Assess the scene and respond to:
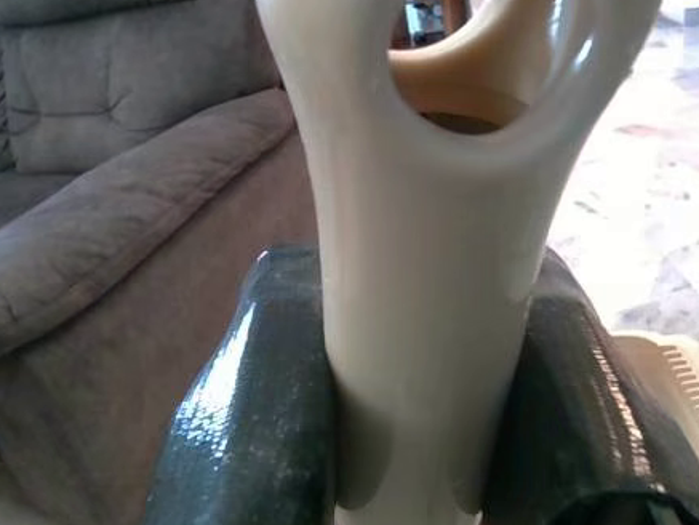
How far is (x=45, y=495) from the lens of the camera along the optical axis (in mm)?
948

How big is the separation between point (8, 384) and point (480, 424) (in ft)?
2.86

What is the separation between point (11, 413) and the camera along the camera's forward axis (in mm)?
849

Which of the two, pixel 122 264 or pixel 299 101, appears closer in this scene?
pixel 299 101

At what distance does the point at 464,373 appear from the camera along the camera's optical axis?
63 millimetres

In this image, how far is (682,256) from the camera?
137.0 centimetres

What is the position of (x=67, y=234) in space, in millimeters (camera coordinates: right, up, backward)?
(-354, 36, -824)

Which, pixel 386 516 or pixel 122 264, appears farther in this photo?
pixel 122 264

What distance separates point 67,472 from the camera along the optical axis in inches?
34.62

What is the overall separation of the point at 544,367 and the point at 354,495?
0.03 metres

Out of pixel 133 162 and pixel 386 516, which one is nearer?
pixel 386 516

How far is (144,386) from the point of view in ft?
2.95

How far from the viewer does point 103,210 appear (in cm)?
85.7

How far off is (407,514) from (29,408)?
2.850 feet

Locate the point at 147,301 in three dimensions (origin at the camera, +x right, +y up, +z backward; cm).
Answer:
(-26.9, -5.1, -87.9)

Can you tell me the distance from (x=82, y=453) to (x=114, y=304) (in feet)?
0.65

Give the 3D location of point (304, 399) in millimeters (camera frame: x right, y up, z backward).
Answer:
(-4, -13, -63)

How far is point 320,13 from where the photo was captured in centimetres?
6.3

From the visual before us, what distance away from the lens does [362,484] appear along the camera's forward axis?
75mm
